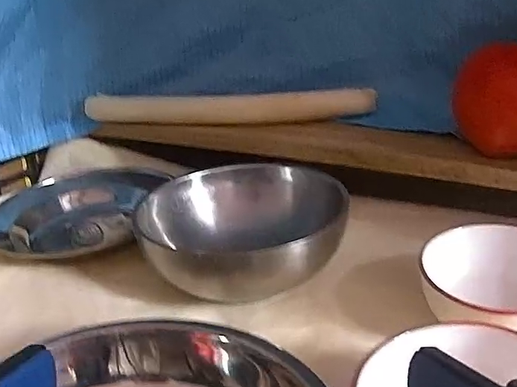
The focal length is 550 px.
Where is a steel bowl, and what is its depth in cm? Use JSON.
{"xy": [239, 229], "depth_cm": 34.1}
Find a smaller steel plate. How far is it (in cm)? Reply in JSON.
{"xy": [68, 214], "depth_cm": 42.8}
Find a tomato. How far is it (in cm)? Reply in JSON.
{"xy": [507, 99], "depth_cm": 28.1}
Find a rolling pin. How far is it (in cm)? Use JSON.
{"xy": [225, 106], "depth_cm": 40.2}
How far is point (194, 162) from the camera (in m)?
0.456
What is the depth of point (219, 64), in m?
0.440
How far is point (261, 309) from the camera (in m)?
0.303
